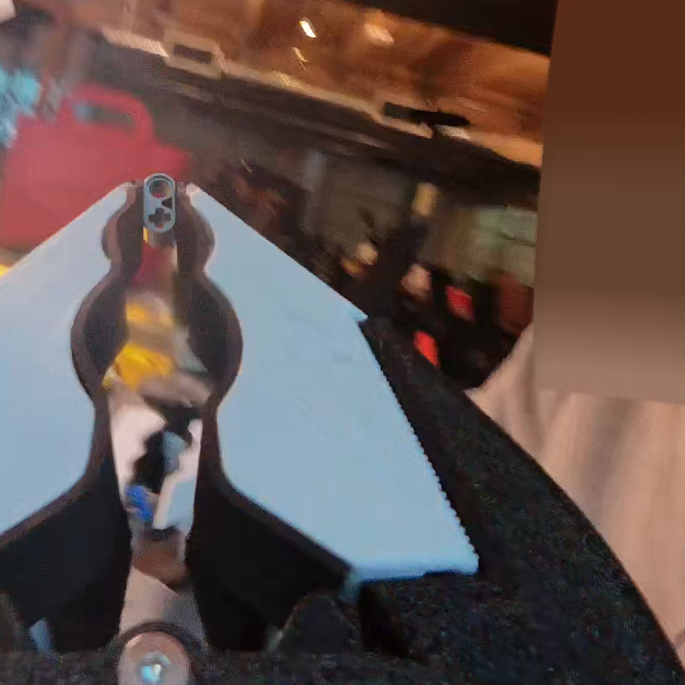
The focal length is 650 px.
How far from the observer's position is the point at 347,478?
0.078 metres

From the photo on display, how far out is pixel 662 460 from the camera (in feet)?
1.180

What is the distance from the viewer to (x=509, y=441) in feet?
0.287

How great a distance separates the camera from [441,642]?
2.62 inches
